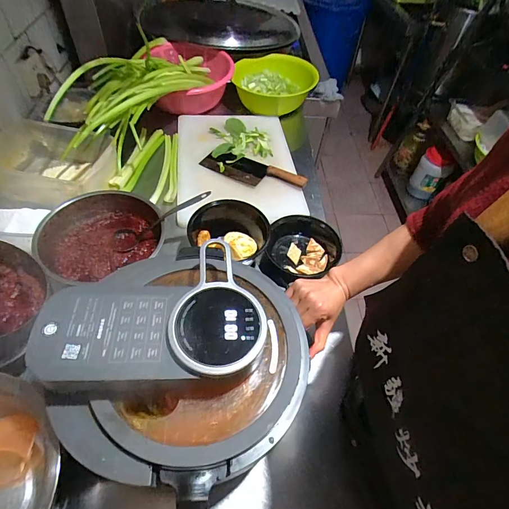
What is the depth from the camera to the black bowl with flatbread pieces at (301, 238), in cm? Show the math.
Edge pixels: (264, 250), (342, 250)
Real span parallel to the image plane ≈ 17.6 cm
Apparent span = 342 - 264 = 78 px
Focal length ≈ 330 px
Distance = focal length * real span / apparent span = 330 * 17.6 / 78 = 74.5 cm
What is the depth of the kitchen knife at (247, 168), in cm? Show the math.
Edge pixels: (203, 158), (301, 188)
Real span parallel to the image plane ≈ 28.0 cm
Apparent span = sqrt((301 - 203)^2 + (188 - 158)^2) = 102 px
Distance = focal length * real span / apparent span = 330 * 28.0 / 102 = 90.6 cm
